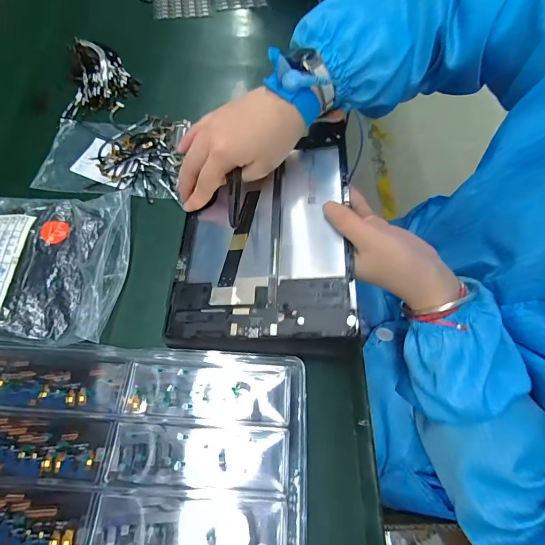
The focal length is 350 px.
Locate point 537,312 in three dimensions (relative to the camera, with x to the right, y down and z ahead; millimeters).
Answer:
(188, 27, 251)

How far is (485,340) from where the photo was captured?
257mm

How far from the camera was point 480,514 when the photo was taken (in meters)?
0.276

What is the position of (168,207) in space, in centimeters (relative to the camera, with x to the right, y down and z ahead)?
(-10.8, -6.9, 35.8)

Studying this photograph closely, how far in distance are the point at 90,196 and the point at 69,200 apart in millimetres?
20

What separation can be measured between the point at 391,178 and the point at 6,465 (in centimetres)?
131.8

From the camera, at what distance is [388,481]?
42.8 cm

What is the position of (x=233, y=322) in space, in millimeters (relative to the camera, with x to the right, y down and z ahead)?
(-29, 36, 270)

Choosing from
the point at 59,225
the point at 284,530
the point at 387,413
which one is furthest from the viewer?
the point at 387,413

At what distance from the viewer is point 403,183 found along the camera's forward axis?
4.253 feet

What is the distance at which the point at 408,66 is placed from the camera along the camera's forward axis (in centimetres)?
27.5

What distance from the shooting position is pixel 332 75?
0.265m

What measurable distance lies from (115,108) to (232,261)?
27.0 cm

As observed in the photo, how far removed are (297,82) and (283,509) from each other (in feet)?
0.978

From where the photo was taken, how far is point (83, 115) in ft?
1.304

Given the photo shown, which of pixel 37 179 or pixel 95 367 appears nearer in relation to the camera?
pixel 95 367

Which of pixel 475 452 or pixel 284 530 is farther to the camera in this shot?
pixel 475 452

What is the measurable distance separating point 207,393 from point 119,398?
68 millimetres

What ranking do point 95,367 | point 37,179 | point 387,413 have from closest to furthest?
1. point 95,367
2. point 37,179
3. point 387,413

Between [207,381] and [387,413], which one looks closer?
[207,381]

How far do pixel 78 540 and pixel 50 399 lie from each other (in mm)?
95

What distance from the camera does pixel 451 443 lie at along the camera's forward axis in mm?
289

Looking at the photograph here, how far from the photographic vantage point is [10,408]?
10.74 inches
